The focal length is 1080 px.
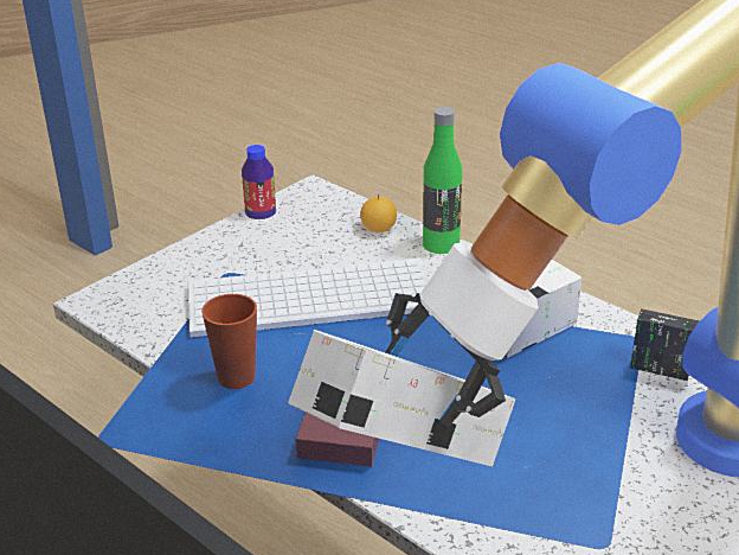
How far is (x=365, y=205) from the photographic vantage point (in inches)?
68.74

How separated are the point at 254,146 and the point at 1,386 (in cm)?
81.3

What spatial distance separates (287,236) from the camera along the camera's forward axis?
1.763 meters

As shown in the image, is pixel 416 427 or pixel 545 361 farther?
pixel 545 361

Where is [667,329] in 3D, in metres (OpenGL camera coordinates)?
(0.386, -0.067, -1.403)

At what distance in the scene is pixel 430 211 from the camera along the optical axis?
5.499ft

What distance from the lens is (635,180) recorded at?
2.824ft

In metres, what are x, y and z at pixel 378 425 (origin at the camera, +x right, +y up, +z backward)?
(0.007, -0.120, -0.884)

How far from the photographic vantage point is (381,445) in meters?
1.337

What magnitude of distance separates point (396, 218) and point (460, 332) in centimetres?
87.0

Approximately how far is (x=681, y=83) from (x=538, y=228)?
0.548ft

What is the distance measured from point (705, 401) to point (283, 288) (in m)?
0.626

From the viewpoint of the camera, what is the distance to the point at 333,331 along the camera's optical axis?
5.050 ft

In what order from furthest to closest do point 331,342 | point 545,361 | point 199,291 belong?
1. point 199,291
2. point 545,361
3. point 331,342

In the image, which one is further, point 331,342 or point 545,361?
point 545,361

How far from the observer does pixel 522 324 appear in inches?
35.36

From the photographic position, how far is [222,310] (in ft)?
4.680

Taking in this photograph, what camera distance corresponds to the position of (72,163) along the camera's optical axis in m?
2.856

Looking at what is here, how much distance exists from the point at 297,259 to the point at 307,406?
83.0 cm

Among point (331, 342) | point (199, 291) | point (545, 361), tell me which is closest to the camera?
point (331, 342)

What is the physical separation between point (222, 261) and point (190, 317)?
17.4 cm

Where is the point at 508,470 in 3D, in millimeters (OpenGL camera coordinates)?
(167, -230, -1296)
